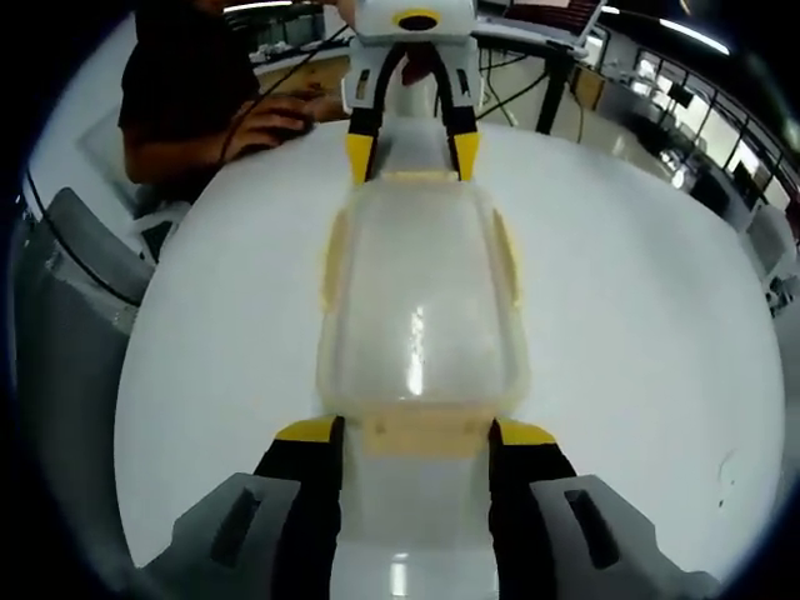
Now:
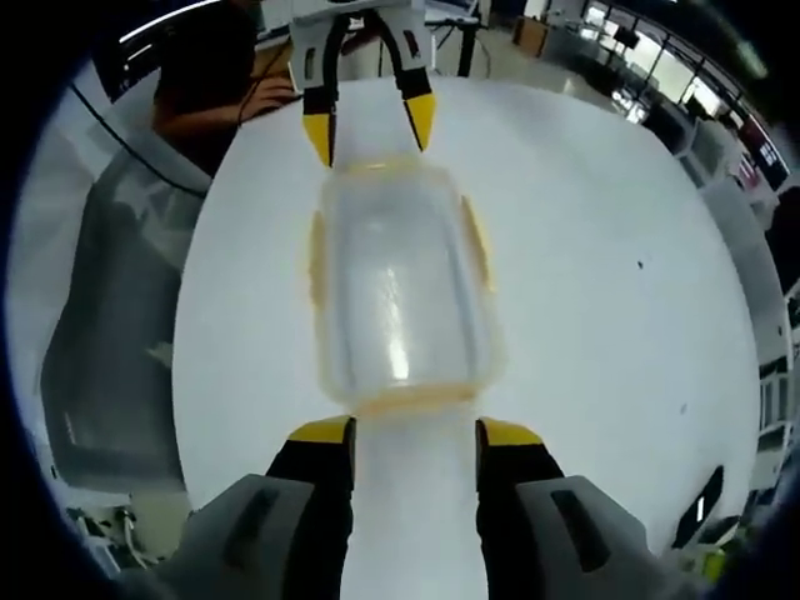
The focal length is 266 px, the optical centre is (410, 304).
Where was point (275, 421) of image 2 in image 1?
out of view
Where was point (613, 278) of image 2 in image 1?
out of view
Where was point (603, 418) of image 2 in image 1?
out of view
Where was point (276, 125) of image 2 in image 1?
[248, 190]
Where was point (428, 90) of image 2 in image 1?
moved
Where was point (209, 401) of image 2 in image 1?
out of view
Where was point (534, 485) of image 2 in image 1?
on the gripper
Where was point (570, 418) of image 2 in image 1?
out of view
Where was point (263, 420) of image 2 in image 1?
out of view
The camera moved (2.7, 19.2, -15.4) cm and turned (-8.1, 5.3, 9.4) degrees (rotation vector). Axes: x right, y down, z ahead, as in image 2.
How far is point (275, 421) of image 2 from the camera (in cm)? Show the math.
Match in image 1: out of view, so can't triangulate
Depth by eye ~ 18.8 cm
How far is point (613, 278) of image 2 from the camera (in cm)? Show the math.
Match in image 1: out of view, so can't triangulate
Depth by eye ~ 24.3 cm
